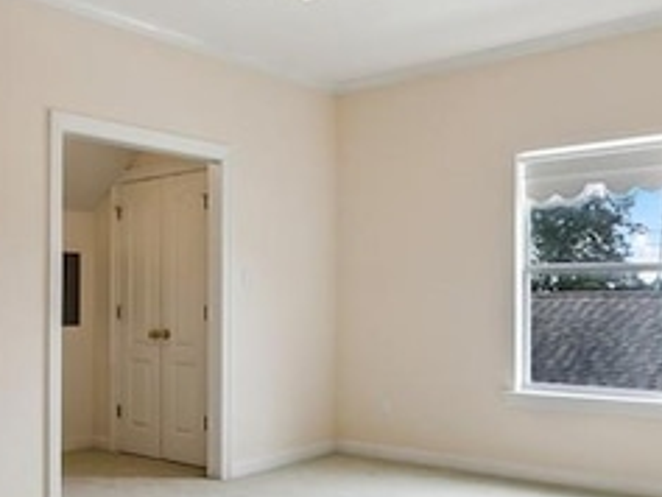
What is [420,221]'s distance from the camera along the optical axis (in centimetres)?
599

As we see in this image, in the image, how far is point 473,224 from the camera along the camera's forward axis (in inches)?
227

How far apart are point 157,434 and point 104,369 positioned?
81 centimetres

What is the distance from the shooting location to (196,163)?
5891mm

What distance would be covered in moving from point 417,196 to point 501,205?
0.62 meters

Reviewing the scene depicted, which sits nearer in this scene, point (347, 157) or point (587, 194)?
point (587, 194)

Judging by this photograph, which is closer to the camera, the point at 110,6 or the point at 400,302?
the point at 110,6

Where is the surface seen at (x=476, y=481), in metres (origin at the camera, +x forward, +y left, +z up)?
(5.32, -0.90, -1.50)

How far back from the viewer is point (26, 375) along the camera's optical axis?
4093 mm

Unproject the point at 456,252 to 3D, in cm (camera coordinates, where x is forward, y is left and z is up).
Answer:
(580, -82, -5)

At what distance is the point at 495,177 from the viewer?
223 inches

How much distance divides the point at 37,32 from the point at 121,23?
0.57 m

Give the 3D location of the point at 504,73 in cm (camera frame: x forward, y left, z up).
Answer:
(570, -109, 111)

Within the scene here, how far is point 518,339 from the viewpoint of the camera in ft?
18.1

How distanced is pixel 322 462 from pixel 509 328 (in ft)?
5.24

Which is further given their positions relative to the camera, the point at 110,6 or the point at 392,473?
the point at 392,473

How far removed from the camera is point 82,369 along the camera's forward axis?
6406 millimetres

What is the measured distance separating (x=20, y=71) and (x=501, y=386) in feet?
11.6

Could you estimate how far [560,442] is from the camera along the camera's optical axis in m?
5.31

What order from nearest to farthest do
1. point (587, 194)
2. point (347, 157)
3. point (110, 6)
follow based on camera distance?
point (110, 6), point (587, 194), point (347, 157)

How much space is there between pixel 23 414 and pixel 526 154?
3494 mm

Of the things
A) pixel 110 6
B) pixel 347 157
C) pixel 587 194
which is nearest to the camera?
pixel 110 6

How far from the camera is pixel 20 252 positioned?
4.11 m
